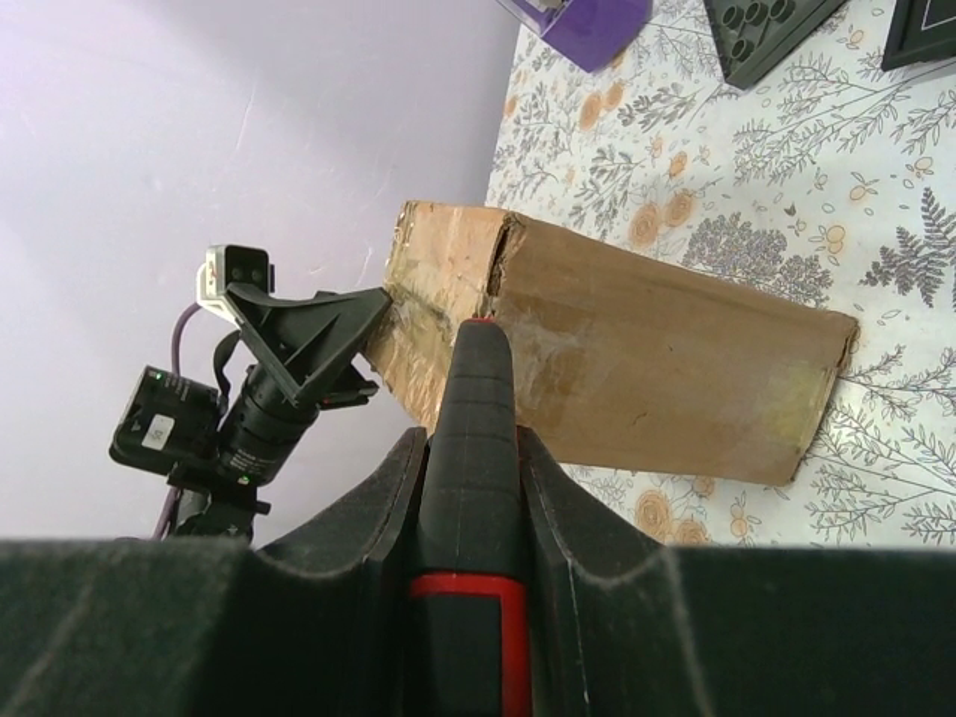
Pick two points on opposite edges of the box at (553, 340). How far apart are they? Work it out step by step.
Actual size ≈ 24.4 cm
Edges: (395, 301), (823, 409)
Apparent size = √((823 − 395)² + (409 − 301)²) = 441 px
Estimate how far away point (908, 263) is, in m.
0.295
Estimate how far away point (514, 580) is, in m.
0.088
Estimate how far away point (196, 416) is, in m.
0.410
